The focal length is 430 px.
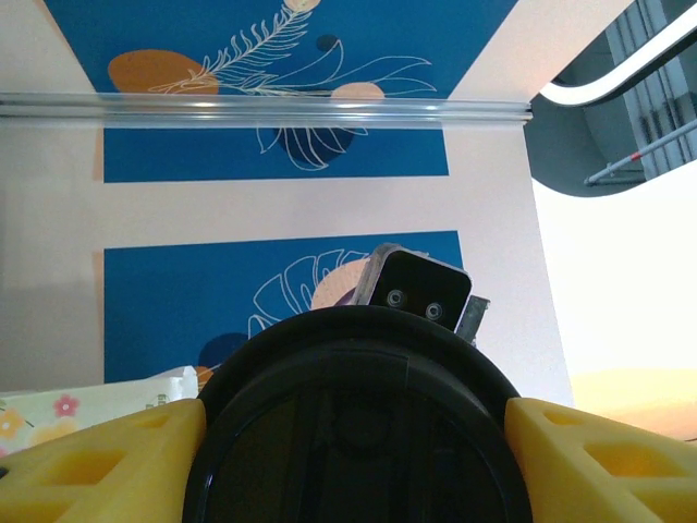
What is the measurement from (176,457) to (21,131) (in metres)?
0.814

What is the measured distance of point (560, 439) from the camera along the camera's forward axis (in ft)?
0.233

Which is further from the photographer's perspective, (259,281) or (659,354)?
(659,354)

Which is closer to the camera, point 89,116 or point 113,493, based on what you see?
point 113,493

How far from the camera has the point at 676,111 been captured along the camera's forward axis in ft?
7.115

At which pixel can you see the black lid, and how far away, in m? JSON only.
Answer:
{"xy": [358, 425], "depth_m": 0.083}

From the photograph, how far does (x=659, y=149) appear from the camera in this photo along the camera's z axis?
225.3 centimetres

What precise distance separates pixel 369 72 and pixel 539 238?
1.530ft

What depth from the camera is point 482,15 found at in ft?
2.066

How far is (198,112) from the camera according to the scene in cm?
73.8

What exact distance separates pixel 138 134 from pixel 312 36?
338 millimetres

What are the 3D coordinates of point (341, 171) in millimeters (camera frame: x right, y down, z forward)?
(-14, -165, 792)

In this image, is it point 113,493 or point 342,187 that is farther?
point 342,187

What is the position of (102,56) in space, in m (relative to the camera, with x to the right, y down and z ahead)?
(-0.354, -0.294, 0.609)

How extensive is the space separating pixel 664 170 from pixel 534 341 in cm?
203.2

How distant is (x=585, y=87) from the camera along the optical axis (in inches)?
95.56

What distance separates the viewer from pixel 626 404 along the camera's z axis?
5.454 ft

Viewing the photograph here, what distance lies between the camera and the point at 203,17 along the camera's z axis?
565 millimetres
